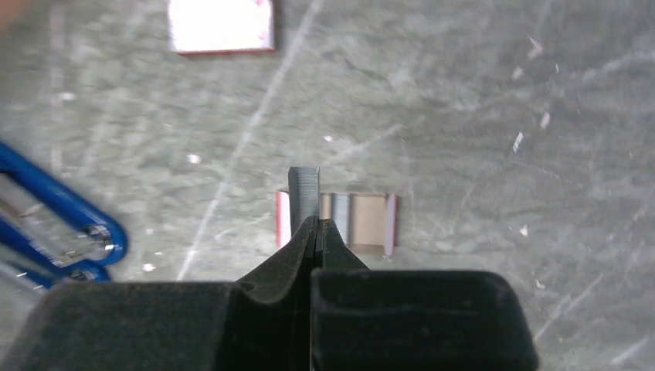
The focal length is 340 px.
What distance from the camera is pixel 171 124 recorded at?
236 mm

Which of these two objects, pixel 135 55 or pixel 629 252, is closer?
pixel 629 252

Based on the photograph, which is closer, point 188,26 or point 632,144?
point 632,144

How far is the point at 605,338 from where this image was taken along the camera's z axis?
0.669 ft

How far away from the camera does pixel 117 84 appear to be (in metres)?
0.240

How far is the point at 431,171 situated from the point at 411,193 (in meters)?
0.019

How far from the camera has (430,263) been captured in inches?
8.53

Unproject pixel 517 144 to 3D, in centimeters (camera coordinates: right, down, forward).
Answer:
(10.9, -2.3, 19.9)

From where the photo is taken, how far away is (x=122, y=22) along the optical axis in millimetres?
233

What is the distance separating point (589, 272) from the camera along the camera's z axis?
20.1cm

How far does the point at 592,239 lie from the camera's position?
0.198 m

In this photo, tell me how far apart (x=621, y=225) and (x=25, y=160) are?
418 millimetres

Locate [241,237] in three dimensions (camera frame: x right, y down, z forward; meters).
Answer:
(-0.066, 0.038, 0.238)

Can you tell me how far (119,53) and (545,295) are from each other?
1.079ft

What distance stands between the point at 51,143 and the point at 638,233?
0.406m

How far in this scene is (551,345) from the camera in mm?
210

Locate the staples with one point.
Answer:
(303, 188)

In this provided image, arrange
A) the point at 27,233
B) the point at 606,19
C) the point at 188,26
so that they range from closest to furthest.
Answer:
the point at 606,19
the point at 188,26
the point at 27,233
